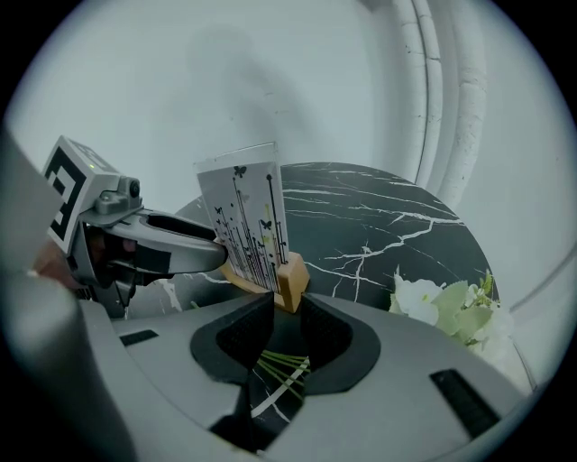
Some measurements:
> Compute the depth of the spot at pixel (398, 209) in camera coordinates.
Somewhere near 20.6 cm.
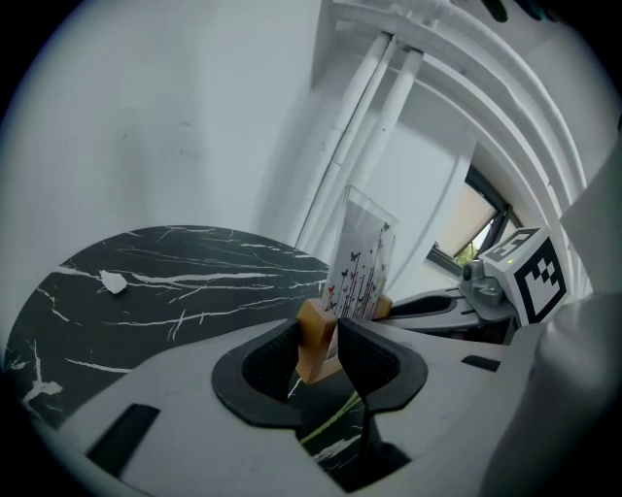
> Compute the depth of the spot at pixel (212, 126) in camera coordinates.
Somewhere near 30.8 cm.
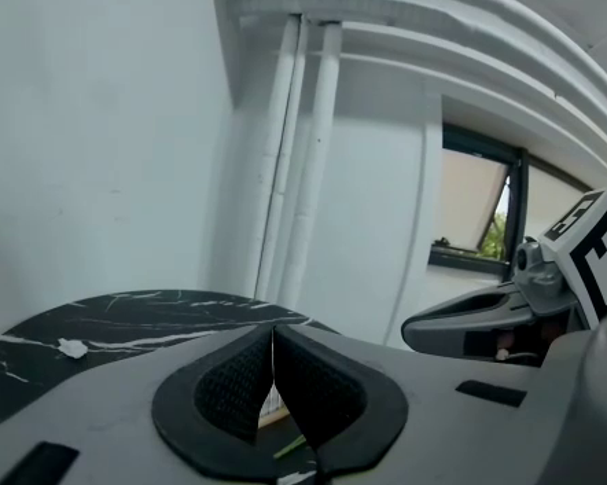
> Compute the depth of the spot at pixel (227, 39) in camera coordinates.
Somewhere near 66.2 cm.
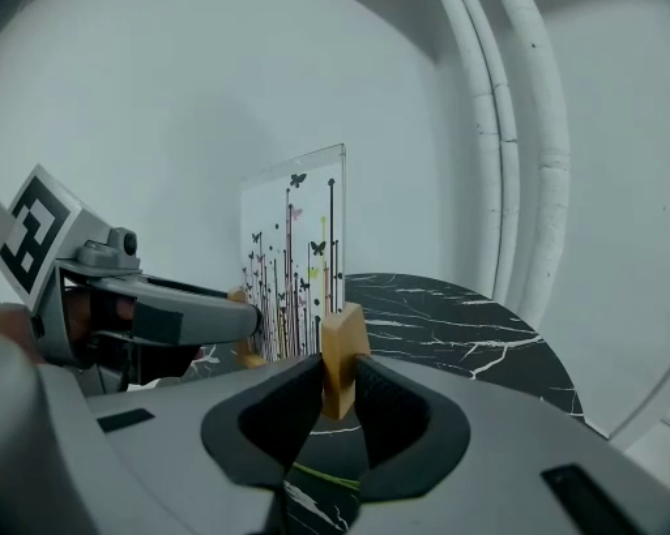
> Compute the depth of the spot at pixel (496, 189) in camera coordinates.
Somewhere near 43.4 cm.
